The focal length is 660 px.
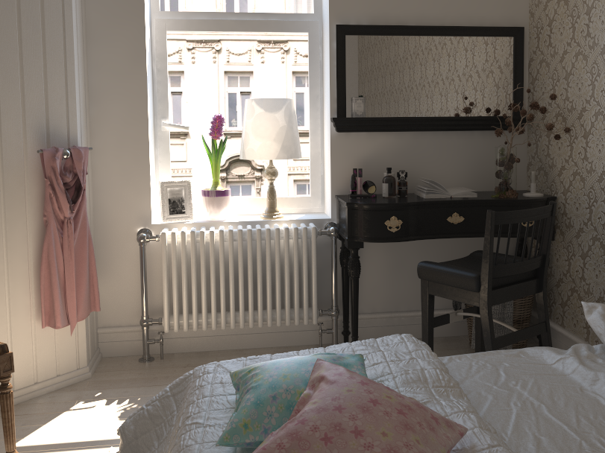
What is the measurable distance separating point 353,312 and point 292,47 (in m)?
1.52

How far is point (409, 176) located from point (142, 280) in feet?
4.98

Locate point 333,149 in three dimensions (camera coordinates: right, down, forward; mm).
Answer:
(170, -418, 3532)

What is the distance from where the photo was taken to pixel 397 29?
345 centimetres

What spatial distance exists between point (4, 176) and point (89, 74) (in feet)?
2.50

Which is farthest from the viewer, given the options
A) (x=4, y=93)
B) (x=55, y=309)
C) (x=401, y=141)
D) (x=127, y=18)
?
(x=401, y=141)

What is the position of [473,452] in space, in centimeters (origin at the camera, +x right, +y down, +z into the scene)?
(35, 47, 138)

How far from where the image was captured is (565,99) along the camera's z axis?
3191 mm

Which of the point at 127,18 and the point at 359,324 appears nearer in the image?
the point at 127,18

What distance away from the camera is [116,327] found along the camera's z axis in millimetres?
3540

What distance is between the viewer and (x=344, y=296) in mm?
3598

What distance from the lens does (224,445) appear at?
4.66ft

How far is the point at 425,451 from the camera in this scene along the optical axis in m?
1.25

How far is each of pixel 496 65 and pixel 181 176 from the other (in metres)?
1.86

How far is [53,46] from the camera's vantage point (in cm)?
297

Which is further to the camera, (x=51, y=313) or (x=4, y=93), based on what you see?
(x=51, y=313)

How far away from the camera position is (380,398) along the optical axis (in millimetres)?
1323

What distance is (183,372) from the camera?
3321 millimetres

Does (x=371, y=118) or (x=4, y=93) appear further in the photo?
(x=371, y=118)

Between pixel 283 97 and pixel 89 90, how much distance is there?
1.04 m

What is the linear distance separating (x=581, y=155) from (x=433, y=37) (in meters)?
1.02

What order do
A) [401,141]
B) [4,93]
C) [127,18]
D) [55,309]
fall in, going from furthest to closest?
1. [401,141]
2. [127,18]
3. [55,309]
4. [4,93]

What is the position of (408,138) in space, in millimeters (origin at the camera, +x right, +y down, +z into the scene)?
(582, -481, 3567)
